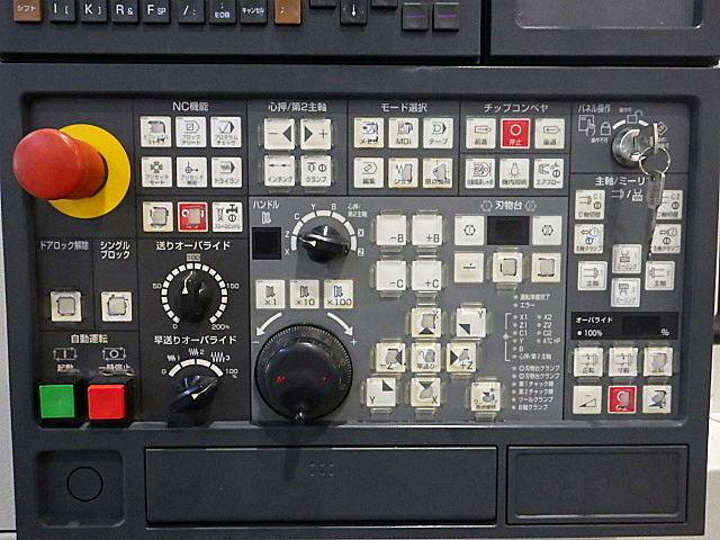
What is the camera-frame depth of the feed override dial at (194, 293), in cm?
36.9
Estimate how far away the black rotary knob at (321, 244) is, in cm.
36.7
